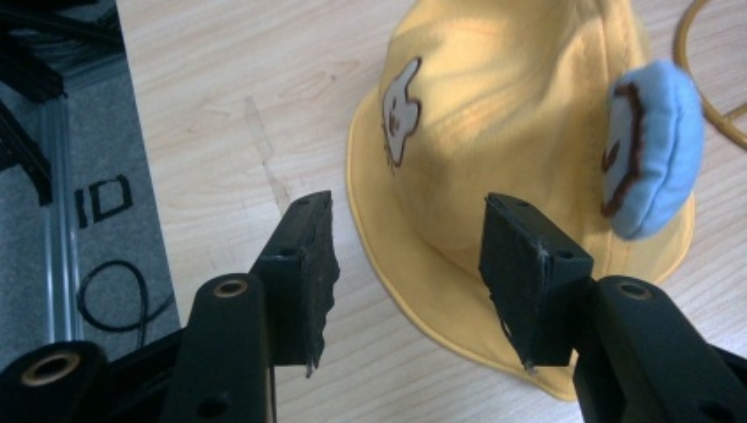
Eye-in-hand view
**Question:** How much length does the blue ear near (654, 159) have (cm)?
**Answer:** 4.1

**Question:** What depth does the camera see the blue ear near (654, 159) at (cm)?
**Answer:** 8.3

